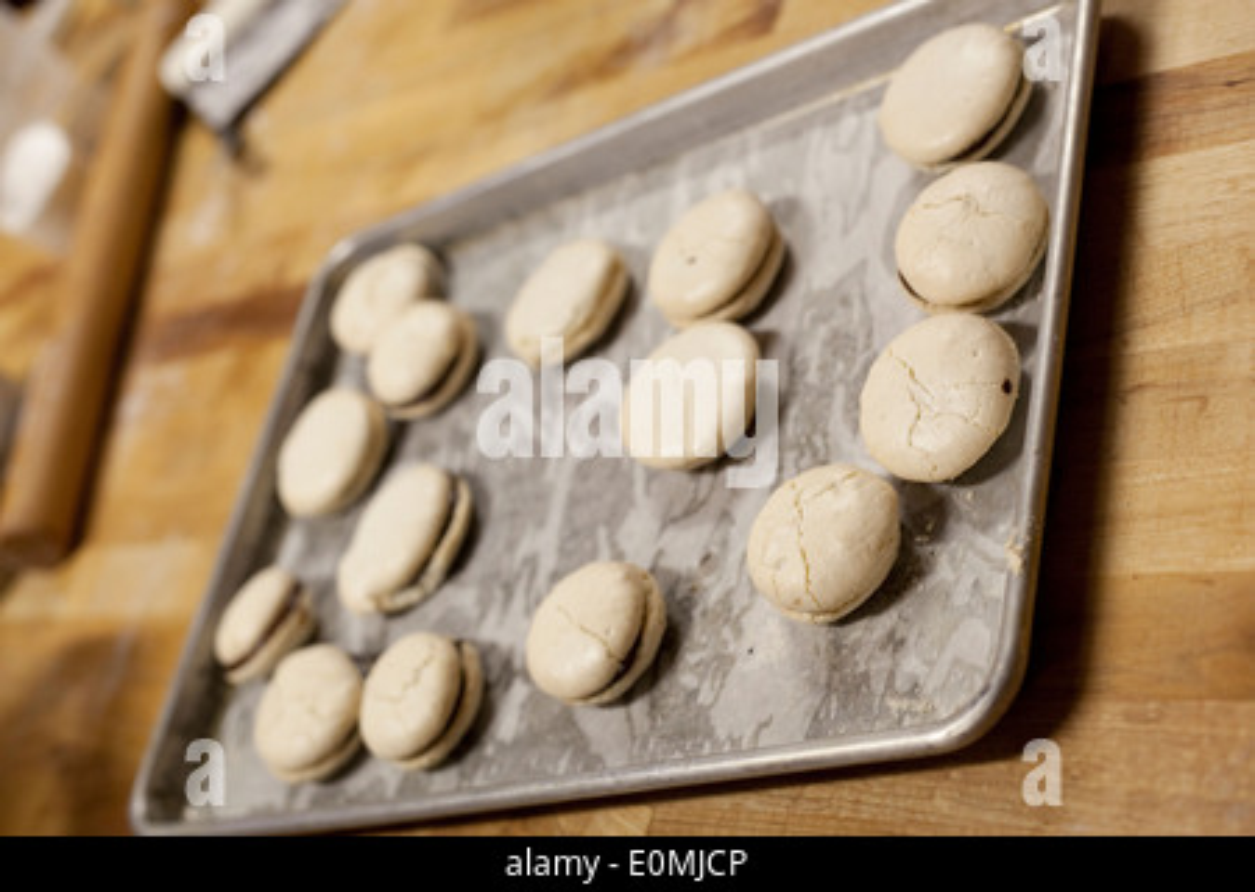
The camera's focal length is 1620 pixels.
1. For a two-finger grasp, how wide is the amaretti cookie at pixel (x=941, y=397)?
roughly 2.1 inches
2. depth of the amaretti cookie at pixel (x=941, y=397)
roughly 18.7 inches
